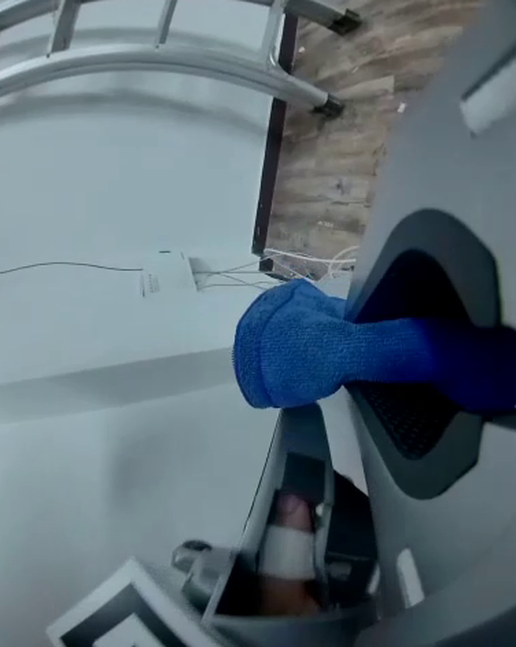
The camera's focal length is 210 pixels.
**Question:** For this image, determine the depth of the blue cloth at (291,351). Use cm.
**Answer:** ~9.6 cm

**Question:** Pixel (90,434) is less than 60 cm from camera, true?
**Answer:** yes

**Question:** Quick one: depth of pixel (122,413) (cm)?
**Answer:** ~36.3 cm

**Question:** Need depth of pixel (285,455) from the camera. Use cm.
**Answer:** ~8.8 cm

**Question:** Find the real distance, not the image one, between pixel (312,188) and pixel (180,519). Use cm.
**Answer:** ~109.9 cm

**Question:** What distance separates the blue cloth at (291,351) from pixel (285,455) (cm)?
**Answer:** ~5.1 cm

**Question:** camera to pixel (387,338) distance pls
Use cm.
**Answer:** ~8.8 cm

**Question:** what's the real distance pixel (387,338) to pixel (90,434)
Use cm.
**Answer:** ~49.3 cm

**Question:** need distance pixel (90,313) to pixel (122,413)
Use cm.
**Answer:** ~31.0 cm

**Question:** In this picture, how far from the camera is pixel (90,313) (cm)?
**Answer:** ~48.5 cm

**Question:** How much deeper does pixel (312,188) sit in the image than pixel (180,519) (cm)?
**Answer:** ~58.0 cm

